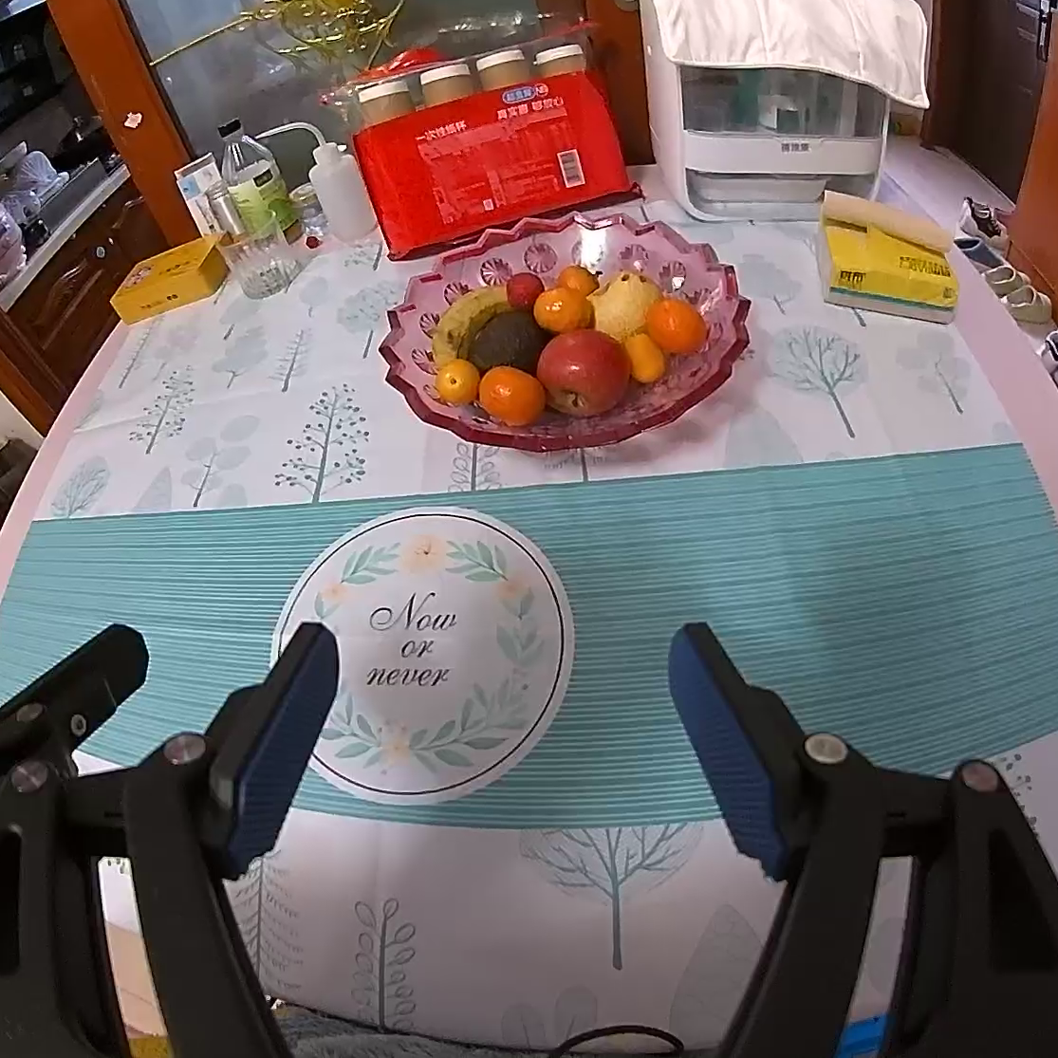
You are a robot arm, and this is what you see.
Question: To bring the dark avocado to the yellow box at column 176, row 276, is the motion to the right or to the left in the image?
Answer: Left

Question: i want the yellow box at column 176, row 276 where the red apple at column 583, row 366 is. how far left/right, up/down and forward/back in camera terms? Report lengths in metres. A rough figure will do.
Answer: Right: 0.50 meters, down: 0.20 meters, back: 0.28 meters

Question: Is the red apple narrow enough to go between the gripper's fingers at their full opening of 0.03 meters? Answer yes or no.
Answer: No

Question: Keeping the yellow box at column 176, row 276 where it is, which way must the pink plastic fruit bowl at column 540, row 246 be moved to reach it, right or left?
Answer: Left

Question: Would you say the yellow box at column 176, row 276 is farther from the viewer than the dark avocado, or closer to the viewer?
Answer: Farther

